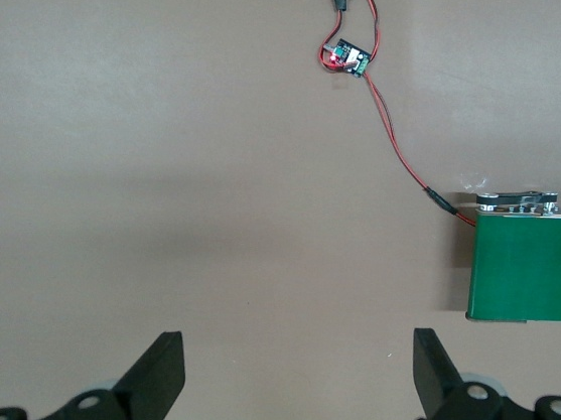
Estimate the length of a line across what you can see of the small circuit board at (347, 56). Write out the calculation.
Actual span ≈ 5.1 cm
Edge pixels: (333, 49), (366, 67)
Apparent span = sqrt((366 - 333)^2 + (67 - 49)^2) = 38 px
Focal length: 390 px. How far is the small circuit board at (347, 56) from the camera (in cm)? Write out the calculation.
Distance from the camera = focal length * actual span / apparent span = 390 * 5.1 / 38 = 52.3 cm
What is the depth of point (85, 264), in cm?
59.9
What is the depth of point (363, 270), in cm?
60.2
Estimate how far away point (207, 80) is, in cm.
55.1
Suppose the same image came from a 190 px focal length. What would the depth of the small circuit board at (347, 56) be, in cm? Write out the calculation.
Distance from the camera = focal length * actual span / apparent span = 190 * 5.1 / 38 = 25.5 cm
